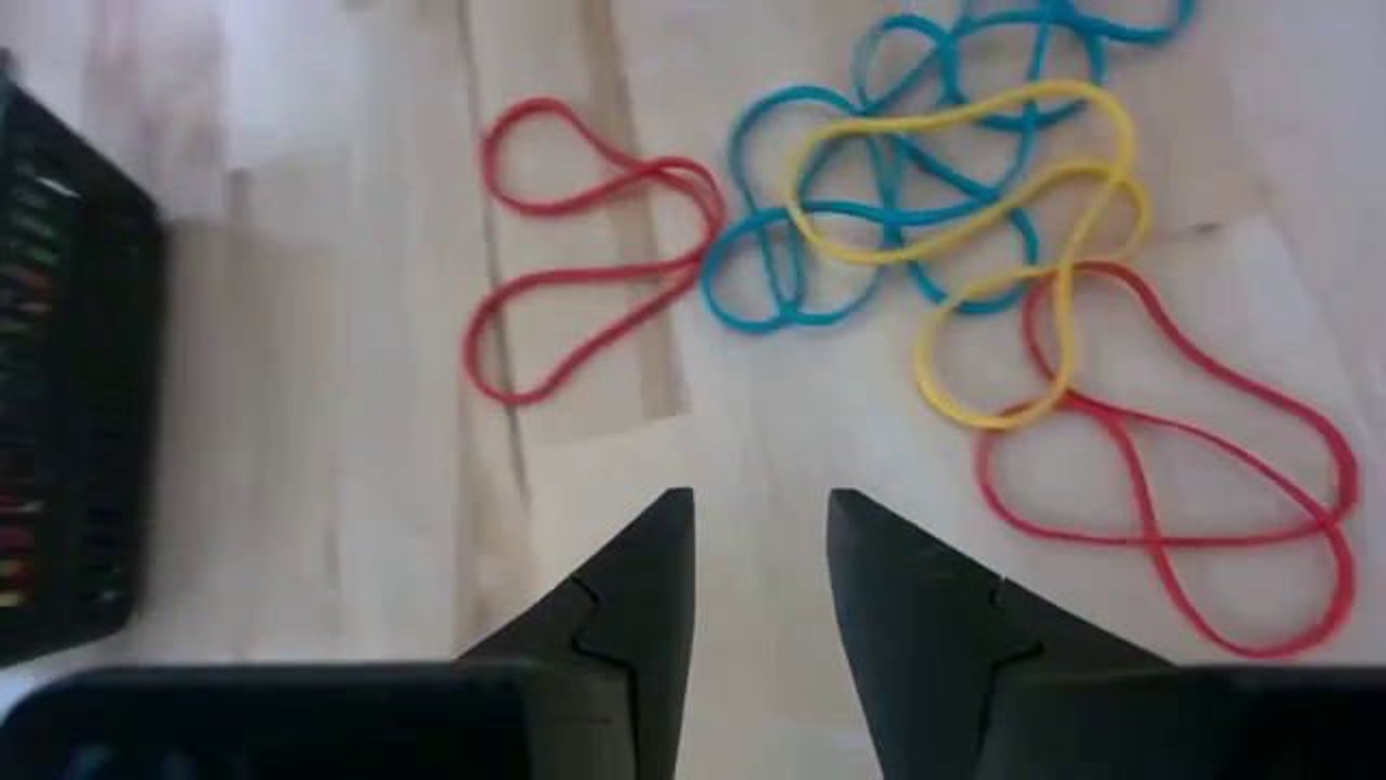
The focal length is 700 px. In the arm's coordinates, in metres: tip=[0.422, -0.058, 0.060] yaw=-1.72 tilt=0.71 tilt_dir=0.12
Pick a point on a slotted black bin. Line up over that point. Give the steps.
Slotted black bin: pixel (79, 217)
Where the gripper would land: (794, 552)
Offset right in the picture ≈ -0.180 m
Offset up in the picture ≈ 0.086 m
Picture right, in the arm's axes = (cos(yaw), sin(yaw)) = (cos(-1.72), sin(-1.72)) = (-0.149, -0.989)
Picture up, in the arm's axes = (-sin(yaw), cos(yaw)) = (0.989, -0.149)
Move = offset right · picture right + offset up · picture up = -0.180 · (-0.149, -0.989) + 0.086 · (0.989, -0.149) = (0.112, 0.165) m
Goal = tip + move = (0.422, -0.058) + (0.112, 0.165) = (0.534, 0.107) m
Distance to move = √(0.112² + 0.165²) = 0.199 m
Already lined up (within 0.02 m)? 0.199 ≥ 0.02, so no
